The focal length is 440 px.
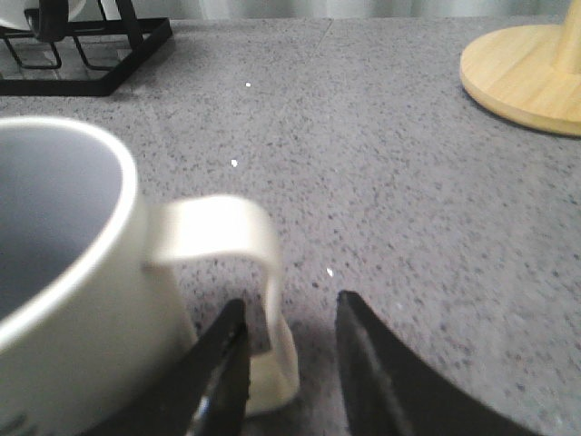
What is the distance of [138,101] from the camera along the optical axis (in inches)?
12.40

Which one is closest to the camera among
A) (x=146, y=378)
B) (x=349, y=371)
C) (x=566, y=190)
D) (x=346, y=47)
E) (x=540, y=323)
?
(x=146, y=378)

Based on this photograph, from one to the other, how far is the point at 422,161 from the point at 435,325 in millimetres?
99

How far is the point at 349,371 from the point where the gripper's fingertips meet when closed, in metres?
0.023

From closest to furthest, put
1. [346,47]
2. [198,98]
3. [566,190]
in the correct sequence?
[566,190]
[198,98]
[346,47]

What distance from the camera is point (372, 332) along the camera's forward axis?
0.299ft

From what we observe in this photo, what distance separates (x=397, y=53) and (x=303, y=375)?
0.260 metres

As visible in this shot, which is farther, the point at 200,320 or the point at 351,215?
the point at 351,215

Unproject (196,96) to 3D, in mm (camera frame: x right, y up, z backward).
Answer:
(-68, 78, -309)

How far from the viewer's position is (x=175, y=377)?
0.077 metres

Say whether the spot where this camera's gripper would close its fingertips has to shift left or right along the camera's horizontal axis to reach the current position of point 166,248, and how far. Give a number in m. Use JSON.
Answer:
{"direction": "left", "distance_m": 0.020}

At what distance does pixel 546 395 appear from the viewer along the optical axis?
129 millimetres

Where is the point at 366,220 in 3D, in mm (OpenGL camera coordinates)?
(32, -5, -196)

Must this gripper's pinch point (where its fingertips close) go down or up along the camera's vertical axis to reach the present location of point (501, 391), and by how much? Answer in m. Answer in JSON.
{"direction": "down", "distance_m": 0.022}

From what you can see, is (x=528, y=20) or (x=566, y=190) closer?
(x=566, y=190)

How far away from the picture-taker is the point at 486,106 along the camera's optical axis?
251mm

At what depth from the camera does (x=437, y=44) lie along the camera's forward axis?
0.329 metres

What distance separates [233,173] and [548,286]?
0.485 feet

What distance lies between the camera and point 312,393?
13.5 cm

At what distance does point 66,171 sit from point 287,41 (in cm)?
31.2

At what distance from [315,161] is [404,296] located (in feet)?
0.315

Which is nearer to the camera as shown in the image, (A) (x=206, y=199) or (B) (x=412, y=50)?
(A) (x=206, y=199)

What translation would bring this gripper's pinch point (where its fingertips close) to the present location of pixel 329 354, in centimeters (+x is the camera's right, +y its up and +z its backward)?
(1.1, -1.5, -2.7)

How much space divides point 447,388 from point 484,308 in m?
0.094

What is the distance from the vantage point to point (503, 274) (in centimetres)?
16.7

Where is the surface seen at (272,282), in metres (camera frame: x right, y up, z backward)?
(-0.004, -0.013, -0.077)

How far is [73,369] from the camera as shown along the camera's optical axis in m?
0.059
